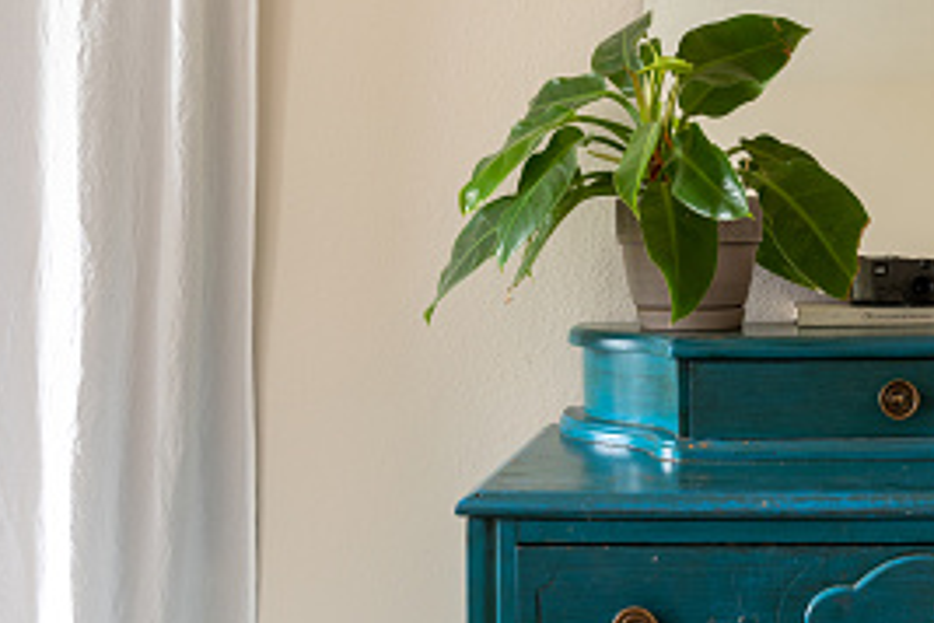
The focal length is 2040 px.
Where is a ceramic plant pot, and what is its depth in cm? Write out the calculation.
Pixel: (718, 292)
Edges: (624, 274), (750, 274)
Span in the image = 750 - 624 = 126 px
True span ≈ 14.7 cm
Distance = focal length · true span / span in the image = 2040 · 14.7 / 126 = 238.0 cm
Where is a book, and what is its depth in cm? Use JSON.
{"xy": [890, 316], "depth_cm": 242.4}
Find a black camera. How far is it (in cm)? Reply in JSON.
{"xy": [907, 281], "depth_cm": 246.3}
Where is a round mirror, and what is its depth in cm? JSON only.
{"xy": [921, 22], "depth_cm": 264.3}
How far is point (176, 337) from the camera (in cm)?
257.1
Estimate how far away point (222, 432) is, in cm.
266.0
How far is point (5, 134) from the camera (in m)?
2.496
